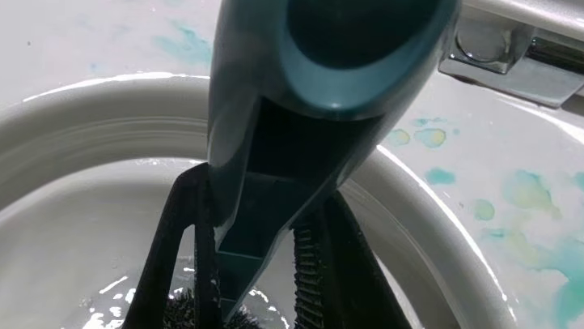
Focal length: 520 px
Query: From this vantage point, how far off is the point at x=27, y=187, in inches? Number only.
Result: 9.9
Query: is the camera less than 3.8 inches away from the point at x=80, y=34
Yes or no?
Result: No.
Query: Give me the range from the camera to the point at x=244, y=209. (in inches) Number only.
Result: 3.9
